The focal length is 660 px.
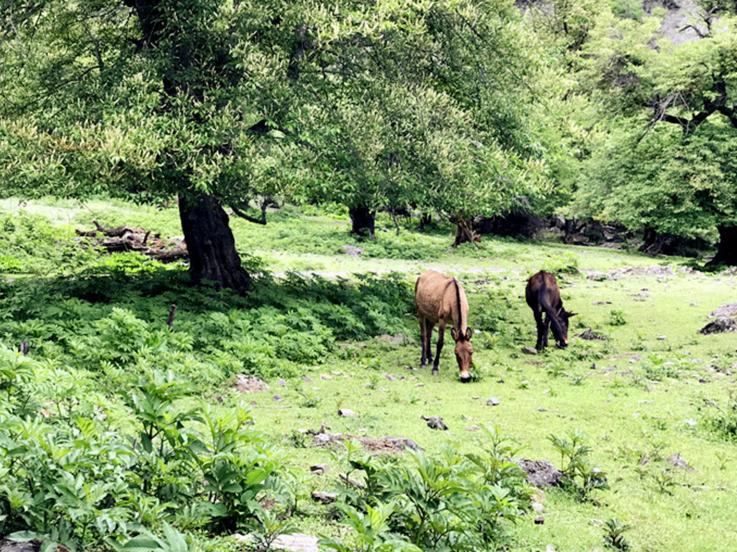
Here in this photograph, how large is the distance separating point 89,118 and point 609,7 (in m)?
61.8

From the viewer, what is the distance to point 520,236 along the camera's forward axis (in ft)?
152

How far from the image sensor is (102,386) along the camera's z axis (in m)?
9.46

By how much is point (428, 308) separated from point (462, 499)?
402 inches

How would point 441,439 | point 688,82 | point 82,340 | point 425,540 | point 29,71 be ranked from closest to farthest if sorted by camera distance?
point 425,540, point 441,439, point 82,340, point 29,71, point 688,82

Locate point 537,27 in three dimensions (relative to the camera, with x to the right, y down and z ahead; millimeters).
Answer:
(4945, -7262, 19276)

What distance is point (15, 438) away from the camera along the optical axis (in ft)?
13.6

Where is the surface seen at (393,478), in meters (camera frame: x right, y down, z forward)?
(0.17, 1.38, 4.54)

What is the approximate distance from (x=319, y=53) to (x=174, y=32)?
3.14 metres

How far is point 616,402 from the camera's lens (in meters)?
11.3

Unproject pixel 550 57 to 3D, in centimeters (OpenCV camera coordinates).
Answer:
(452, -542, 1639)

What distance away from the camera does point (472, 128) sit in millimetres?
15423

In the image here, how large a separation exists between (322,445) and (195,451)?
3.29m

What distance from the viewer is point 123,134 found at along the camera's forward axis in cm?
1151

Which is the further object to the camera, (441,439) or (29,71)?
(29,71)

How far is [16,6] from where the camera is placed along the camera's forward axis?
14.2 metres

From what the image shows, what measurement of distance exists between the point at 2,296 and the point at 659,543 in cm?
1276

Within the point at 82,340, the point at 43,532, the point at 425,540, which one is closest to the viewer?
the point at 43,532

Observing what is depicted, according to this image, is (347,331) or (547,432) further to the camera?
(347,331)

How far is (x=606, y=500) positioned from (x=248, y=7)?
1099cm

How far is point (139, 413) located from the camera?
442cm

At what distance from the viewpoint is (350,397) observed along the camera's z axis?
36.5 ft

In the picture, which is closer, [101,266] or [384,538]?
[384,538]
